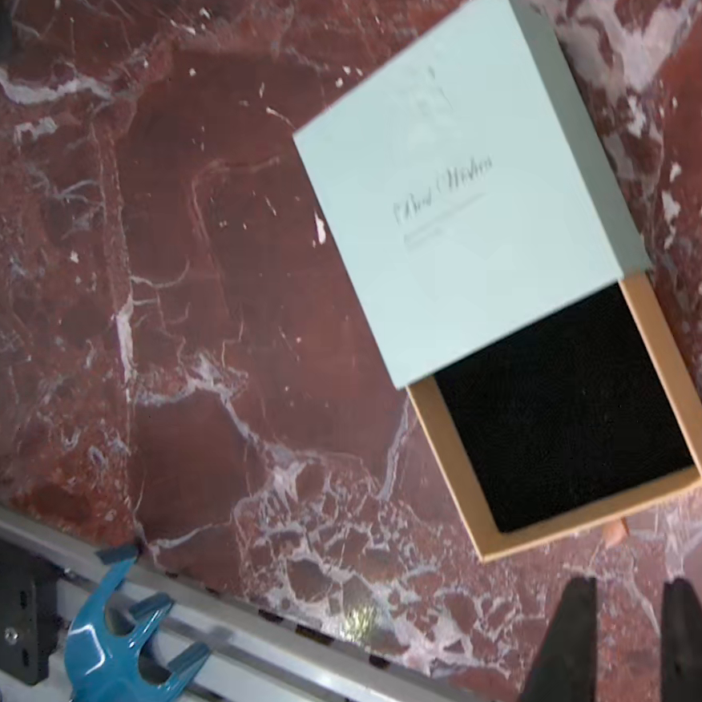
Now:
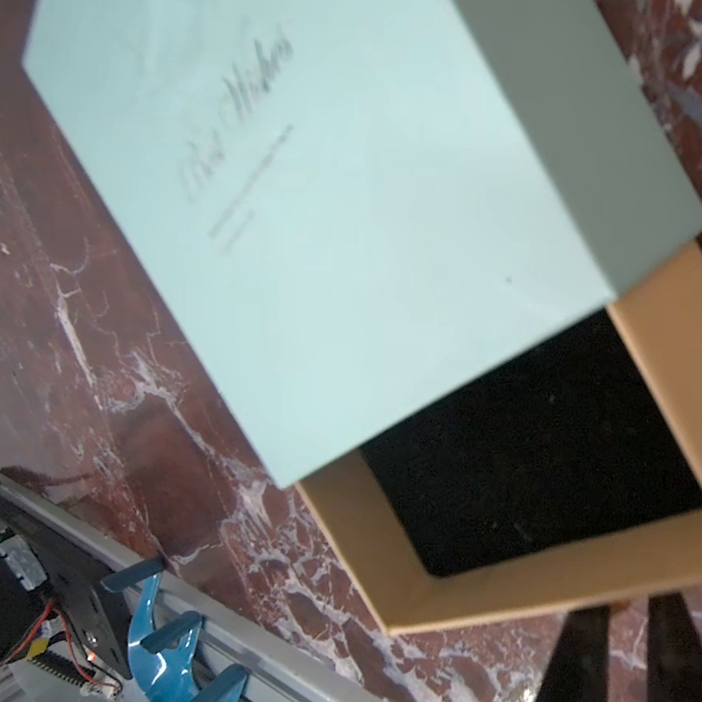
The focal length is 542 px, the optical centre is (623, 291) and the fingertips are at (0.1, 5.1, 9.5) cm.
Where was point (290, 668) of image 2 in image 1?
[264, 639]
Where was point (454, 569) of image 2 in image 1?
[521, 522]
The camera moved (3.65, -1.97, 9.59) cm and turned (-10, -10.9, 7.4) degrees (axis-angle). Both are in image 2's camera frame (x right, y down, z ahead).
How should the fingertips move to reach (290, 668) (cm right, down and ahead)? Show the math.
Same point in image 1: (264, 639)
Lens distortion: small
Corrected for the turn = (264, 639) rotated by (10, 10.9, -7.4) degrees = (453, 524)
Parallax in x = 453 - 290 = 163 px
Pixels from centre = 453 - 623 = -170 px
Depth = (focal length · move right - pixels from centre · move ahead) / parallax = (542 · 3.65 - (-170) · 9.59) / 163 = (1978.3 - (-1630.3)) / 163 = 3608.6 / 163 = 22.1 cm
Right of the camera ≈ -13.6 cm
Down from the camera ≈ 14.4 cm
Offset = (right, down, depth) - fingertips = (-13.6, 14.4, 22.1) - (0.1, 5.1, 9.5) = (-13.7, 9.3, 12.6) cm
Would closing now pinch that exact spot? no
